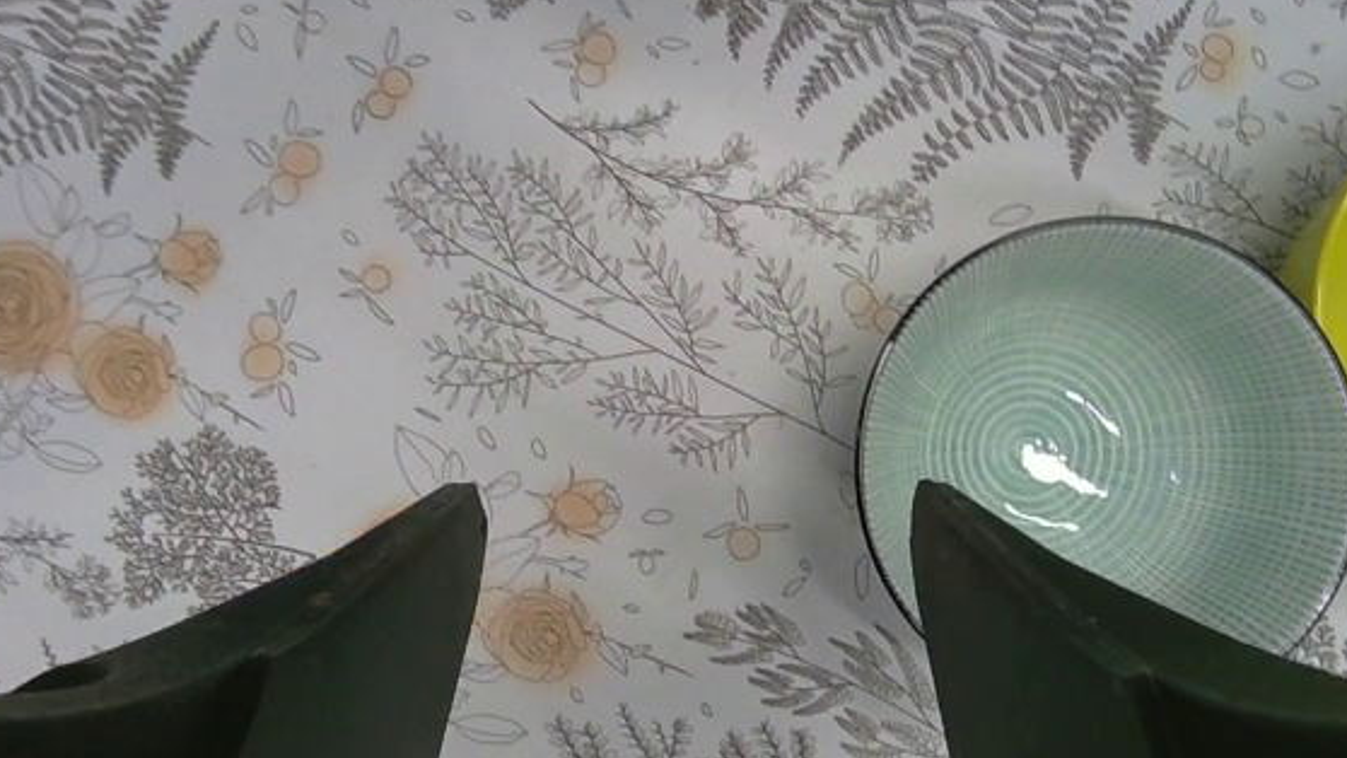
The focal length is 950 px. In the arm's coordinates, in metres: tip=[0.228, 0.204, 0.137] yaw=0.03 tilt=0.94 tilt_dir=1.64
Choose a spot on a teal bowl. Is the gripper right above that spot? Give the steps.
Teal bowl: at (1114, 380)
Spot straight below the gripper: (724, 478)
Gap right in the picture ≈ 0.102 m
Gap up in the picture ≈ 0.026 m
Picture right, in the arm's axes = (cos(yaw), sin(yaw)) = (cos(0.03), sin(0.03)) = (1.000, 0.030)
Picture up, in the arm's axes = (-sin(yaw), cos(yaw)) = (-0.030, 1.000)
Move = gap right × picture right + gap up × picture up = 0.102 × (1.000, 0.030) + 0.026 × (-0.030, 1.000) = (0.101, 0.029) m
Goal = tip + move = (0.228, 0.204) + (0.101, 0.029) = (0.329, 0.233) m
Length of the move = √(0.101² + 0.029²) = 0.105 m
Lined up (within 0.02 m)? 0.105 ≥ 0.02, so no
